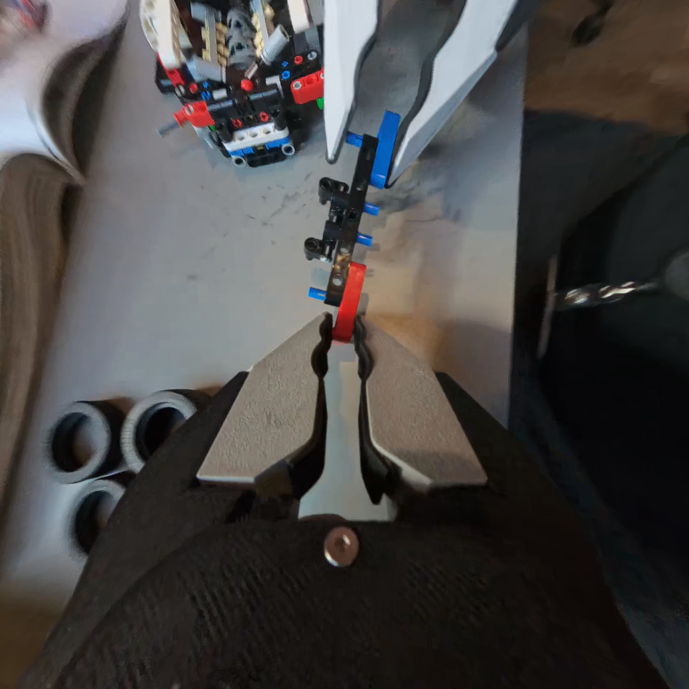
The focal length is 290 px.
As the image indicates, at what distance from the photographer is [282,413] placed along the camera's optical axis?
80 mm

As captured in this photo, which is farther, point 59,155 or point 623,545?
point 59,155

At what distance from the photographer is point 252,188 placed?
0.604ft

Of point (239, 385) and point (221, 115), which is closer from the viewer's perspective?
point (239, 385)

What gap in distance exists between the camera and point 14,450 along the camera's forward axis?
17.0 centimetres

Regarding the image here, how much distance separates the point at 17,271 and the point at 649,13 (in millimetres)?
1707

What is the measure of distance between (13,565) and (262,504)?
8.56 inches

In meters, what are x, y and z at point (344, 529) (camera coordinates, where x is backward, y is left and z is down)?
(-0.052, 0.000, 0.033)

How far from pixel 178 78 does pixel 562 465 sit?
363mm

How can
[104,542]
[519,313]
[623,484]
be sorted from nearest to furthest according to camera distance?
[104,542]
[623,484]
[519,313]

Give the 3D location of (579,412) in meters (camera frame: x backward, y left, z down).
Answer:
(-0.180, -0.146, 0.042)

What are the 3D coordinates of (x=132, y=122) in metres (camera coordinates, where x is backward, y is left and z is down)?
(-0.207, 0.152, -0.158)

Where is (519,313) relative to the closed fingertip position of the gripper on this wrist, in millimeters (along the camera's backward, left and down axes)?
(-117, -163, -14)

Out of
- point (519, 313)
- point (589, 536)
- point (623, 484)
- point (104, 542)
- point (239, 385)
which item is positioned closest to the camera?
point (104, 542)

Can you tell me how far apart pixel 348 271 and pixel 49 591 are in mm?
234

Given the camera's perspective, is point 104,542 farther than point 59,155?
No

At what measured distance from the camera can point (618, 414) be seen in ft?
0.523

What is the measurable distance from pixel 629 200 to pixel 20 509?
41.1 centimetres

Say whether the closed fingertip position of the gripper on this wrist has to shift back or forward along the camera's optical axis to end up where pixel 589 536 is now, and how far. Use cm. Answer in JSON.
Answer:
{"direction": "forward", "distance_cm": 3.0}

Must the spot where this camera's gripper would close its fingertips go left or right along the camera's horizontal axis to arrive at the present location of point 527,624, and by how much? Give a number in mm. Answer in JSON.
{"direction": "right", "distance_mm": 27}

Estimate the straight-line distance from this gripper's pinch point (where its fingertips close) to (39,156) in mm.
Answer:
213

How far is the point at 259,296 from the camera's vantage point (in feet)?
0.559

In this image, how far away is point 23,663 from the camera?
0.151 meters

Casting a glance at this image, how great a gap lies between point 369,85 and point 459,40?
3.58 inches

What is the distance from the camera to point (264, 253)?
0.175 m

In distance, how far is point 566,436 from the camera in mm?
187

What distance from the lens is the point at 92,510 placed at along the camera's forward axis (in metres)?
0.156
